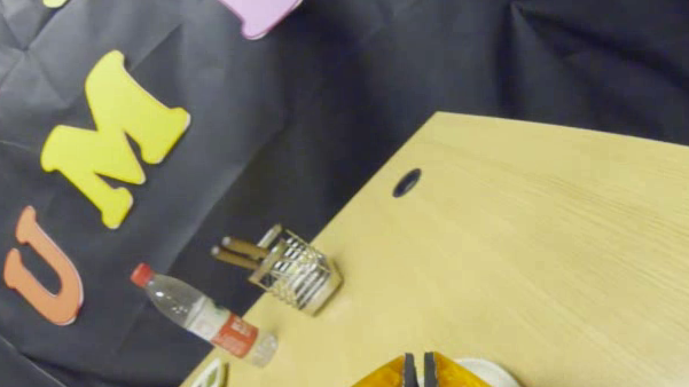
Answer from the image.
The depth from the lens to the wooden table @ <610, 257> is 18.9 cm.
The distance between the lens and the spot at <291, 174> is 82.0 cm.
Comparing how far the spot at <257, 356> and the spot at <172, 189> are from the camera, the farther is the spot at <172, 189>.
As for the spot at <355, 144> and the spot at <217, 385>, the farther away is the spot at <355, 144>.
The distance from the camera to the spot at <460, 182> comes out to 43.2 cm.
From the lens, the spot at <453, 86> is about 80.0 cm away.
